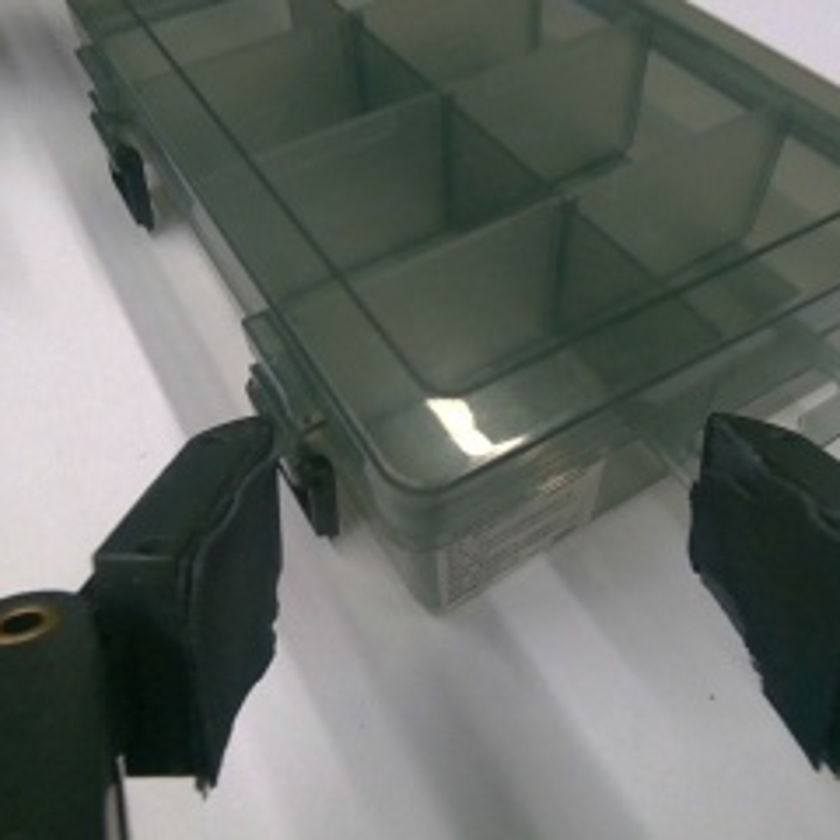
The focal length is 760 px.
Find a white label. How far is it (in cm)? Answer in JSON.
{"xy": [547, 516], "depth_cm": 14.0}
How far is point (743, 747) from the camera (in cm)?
13.0
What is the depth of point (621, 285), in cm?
14.7
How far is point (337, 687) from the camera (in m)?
0.14
